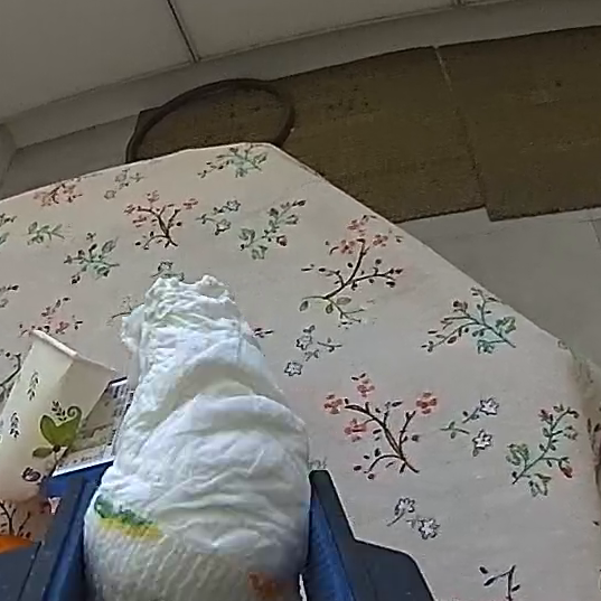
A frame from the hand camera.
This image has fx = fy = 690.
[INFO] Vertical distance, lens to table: 0.279 m.
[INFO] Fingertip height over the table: 0.164 m.
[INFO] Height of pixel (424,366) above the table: 0.000 m.
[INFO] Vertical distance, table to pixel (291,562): 0.176 m.
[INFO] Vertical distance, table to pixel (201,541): 0.187 m.
